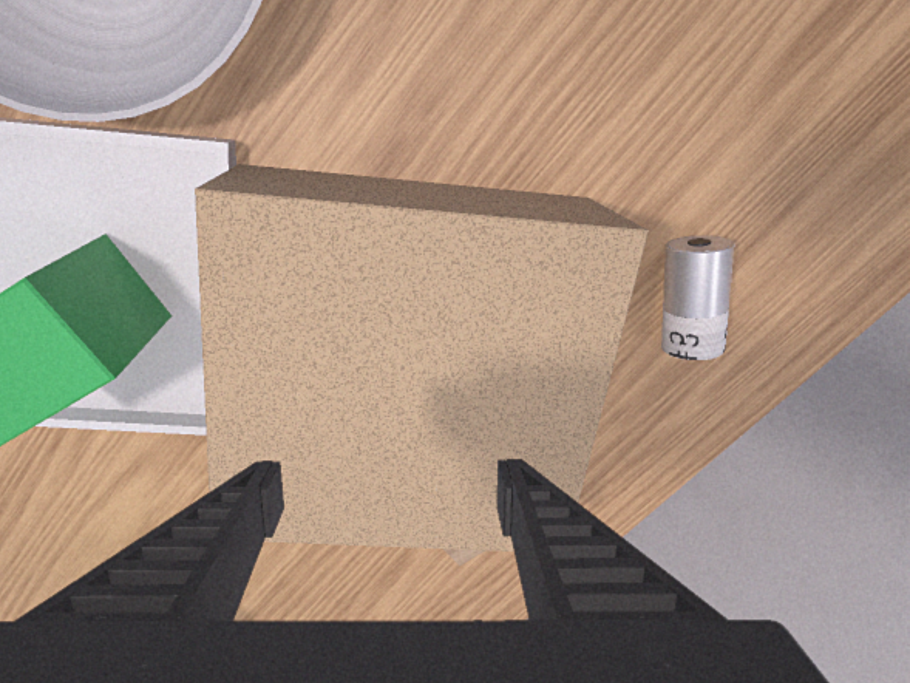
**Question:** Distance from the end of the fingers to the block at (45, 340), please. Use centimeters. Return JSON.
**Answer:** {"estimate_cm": 17.3}

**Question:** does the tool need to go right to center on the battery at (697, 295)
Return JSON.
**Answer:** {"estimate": true}

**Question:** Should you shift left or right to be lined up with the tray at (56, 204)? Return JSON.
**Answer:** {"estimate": "left"}

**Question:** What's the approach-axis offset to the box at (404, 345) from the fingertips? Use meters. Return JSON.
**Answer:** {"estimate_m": 0.103}

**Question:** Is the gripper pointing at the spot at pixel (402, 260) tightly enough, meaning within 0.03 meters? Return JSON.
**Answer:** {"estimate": false}

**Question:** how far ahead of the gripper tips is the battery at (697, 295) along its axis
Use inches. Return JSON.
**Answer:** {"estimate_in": 6.3}

